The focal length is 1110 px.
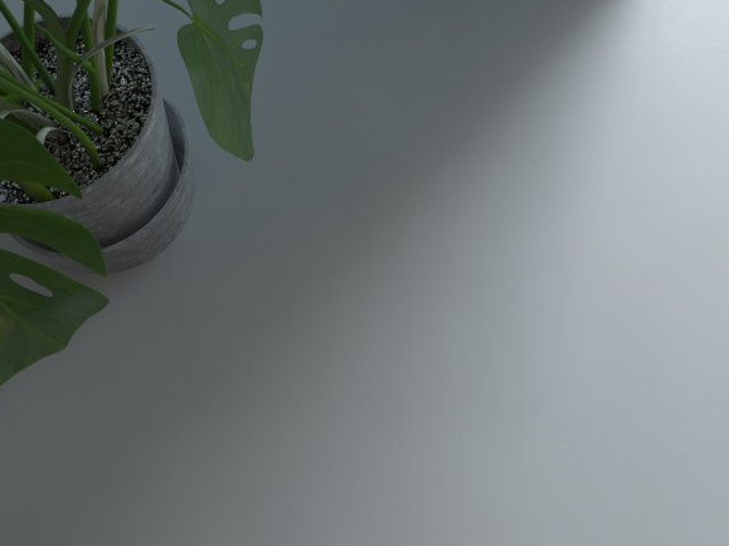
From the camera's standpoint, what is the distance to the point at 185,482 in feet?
5.07

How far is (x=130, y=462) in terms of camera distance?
5.14ft

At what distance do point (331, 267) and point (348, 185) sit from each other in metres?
0.13

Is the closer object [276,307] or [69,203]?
[69,203]

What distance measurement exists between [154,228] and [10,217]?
2.43ft

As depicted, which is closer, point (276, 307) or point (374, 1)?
point (276, 307)

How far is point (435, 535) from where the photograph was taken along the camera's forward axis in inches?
58.0

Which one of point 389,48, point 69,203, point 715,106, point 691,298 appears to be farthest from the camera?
point 389,48

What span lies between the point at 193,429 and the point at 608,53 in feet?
2.74

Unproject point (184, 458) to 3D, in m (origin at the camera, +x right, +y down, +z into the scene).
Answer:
(-0.24, 0.25, 1.56)

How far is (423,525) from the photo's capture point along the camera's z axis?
148 centimetres

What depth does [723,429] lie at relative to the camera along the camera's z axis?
1.47m

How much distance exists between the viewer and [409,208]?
5.41 feet

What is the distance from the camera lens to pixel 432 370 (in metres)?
1.55

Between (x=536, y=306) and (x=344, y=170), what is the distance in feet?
1.17

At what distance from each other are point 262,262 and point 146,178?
23 centimetres

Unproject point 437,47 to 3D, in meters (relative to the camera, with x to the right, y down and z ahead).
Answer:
(0.12, -0.36, 1.75)

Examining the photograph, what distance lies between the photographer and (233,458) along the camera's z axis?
5.07 feet

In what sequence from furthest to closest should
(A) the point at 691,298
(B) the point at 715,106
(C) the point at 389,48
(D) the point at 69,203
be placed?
(C) the point at 389,48, (B) the point at 715,106, (A) the point at 691,298, (D) the point at 69,203

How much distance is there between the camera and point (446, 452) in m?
1.51

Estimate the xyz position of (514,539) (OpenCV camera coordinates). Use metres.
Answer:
(0.19, 0.33, 1.46)

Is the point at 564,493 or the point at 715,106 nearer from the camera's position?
the point at 564,493

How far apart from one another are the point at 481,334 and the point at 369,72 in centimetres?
47
